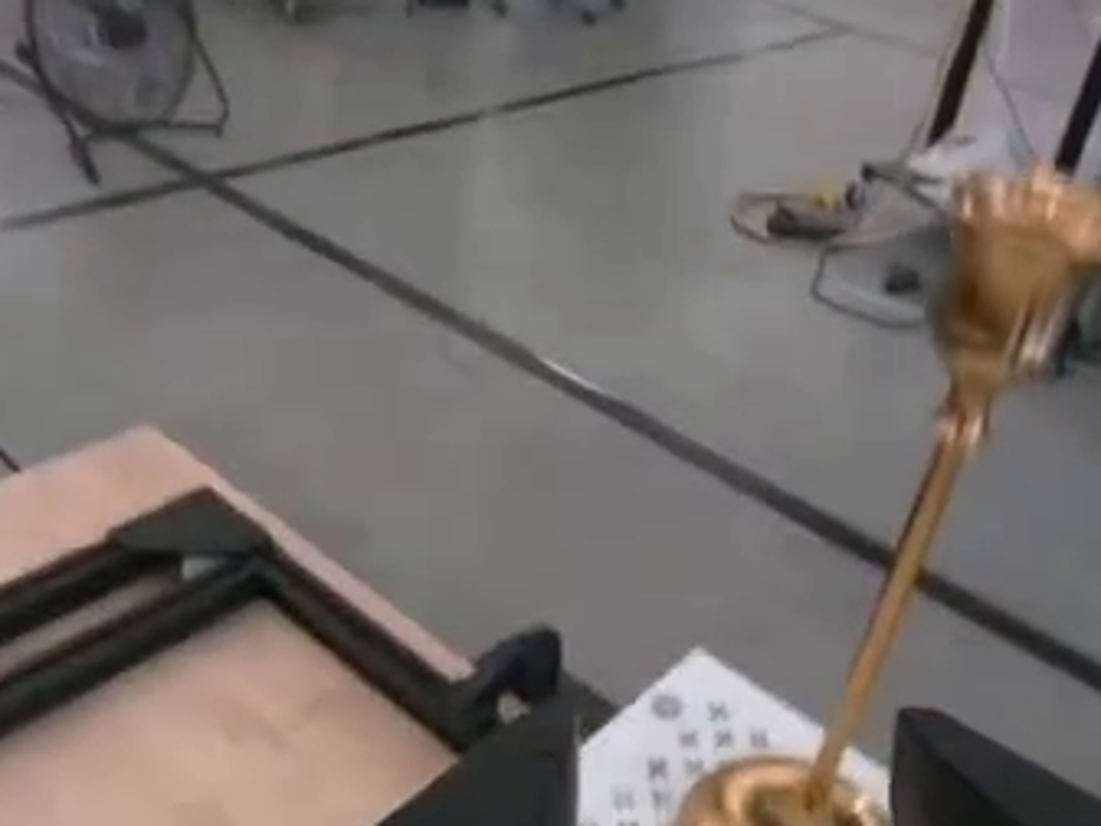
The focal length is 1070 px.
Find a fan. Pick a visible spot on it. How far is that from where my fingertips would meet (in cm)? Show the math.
Where the fingertips would meet: pixel (742, 751), depth ≈ 10.9 cm
Fan: pixel (116, 50), depth ≈ 298.5 cm
Forward = object depth − fingertip depth = 298.5 − 10.9 = 287.6 cm
Right of the fingertips ≈ -148.6 cm
Down from the fingertips ≈ -148.2 cm
Straight-line distance = √(forward² + right² + down²) = √(287.6² + (-148.6)² + (-148.2)²) = 356.0 cm
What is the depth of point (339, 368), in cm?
216.7
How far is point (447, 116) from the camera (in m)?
3.32
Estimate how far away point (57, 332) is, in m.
2.14
